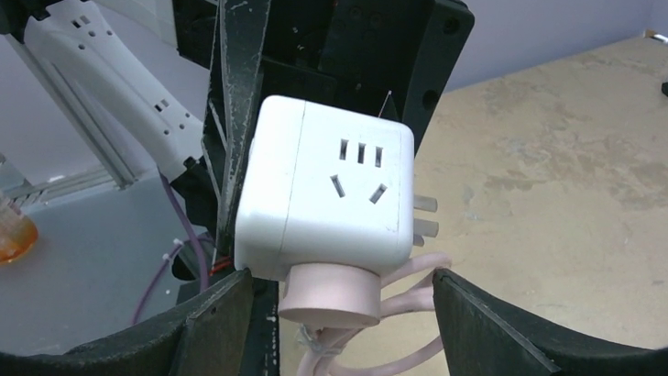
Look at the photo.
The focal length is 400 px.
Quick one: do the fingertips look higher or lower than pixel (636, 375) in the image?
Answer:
higher
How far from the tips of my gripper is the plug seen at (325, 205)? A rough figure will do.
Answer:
around 3 centimeters
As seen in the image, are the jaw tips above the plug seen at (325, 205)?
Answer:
no
